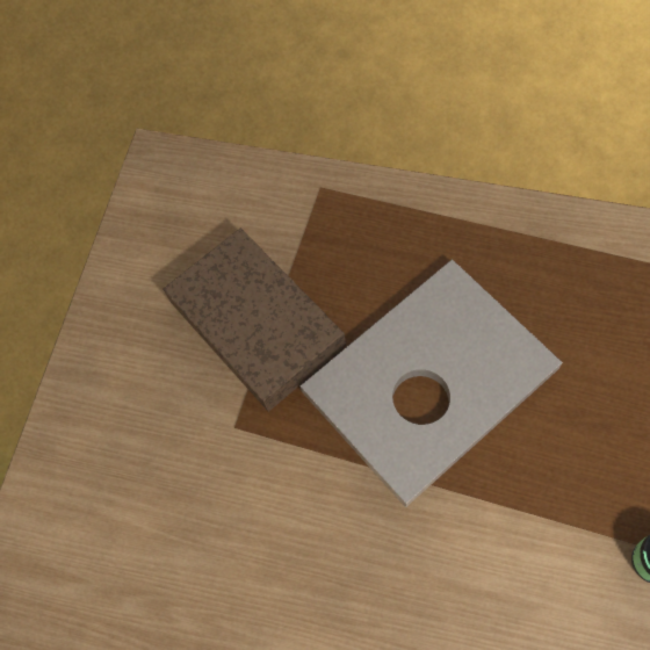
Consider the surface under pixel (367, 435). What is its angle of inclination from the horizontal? 0°
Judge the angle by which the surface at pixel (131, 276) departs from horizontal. 0°
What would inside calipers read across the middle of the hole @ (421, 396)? 4 cm
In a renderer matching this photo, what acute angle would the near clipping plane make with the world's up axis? 67°
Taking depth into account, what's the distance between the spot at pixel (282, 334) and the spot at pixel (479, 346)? 14 cm
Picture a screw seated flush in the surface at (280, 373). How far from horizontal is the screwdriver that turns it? 90°
